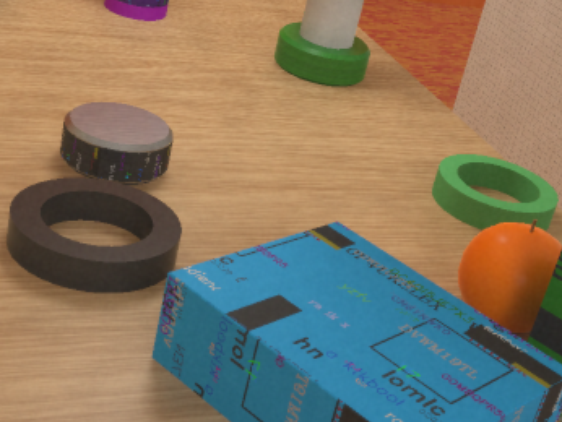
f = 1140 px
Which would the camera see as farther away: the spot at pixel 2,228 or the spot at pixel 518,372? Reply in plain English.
When the spot at pixel 2,228 and the spot at pixel 518,372 are compared by camera distance, the farther is the spot at pixel 2,228.

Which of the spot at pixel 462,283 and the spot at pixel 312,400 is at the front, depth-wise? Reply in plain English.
Of the spot at pixel 312,400 and the spot at pixel 462,283, the one nearer the lens is the spot at pixel 312,400.

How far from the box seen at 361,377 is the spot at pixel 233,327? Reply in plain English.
Measured point to point, the spot at pixel 233,327 and the box seen at 361,377 are 0.079 meters apart.

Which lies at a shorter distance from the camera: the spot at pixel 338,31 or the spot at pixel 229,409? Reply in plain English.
Between the spot at pixel 338,31 and the spot at pixel 229,409, the one more in the foreground is the spot at pixel 229,409.

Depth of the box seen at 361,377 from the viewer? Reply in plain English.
In camera coordinates, the box seen at 361,377 has a depth of 0.612 meters.

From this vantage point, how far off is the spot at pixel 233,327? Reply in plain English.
The spot at pixel 233,327 is at a depth of 0.637 meters.

